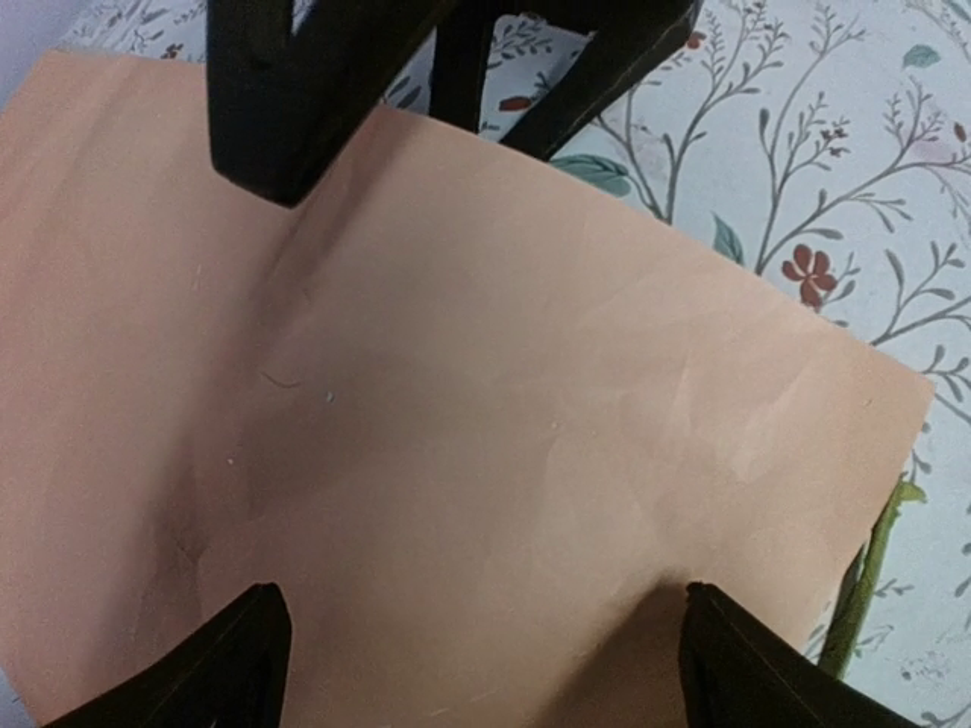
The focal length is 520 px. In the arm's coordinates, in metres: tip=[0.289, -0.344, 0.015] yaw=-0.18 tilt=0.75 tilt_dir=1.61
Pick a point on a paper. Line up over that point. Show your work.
Paper: pixel (452, 401)
Spot straight below the gripper: (492, 608)
Gap right in the picture ≈ -0.009 m
Gap up in the picture ≈ 0.046 m
Picture right, in the arm's axes = (cos(yaw), sin(yaw)) = (cos(-0.18), sin(-0.18)) = (0.984, -0.179)
Picture up, in the arm's axes = (-sin(yaw), cos(yaw)) = (0.179, 0.984)
Move = gap right × picture right + gap up × picture up = -0.009 × (0.984, -0.179) + 0.046 × (0.179, 0.984) = (-0.001, 0.047) m
Goal = tip + move = (0.289, -0.344) + (-0.001, 0.047) = (0.288, -0.297) m
Distance to move = √((-0.001)² + 0.047²) = 0.047 m
Lined up before moving (within 0.02 m)? 0.047 ≥ 0.02, so no
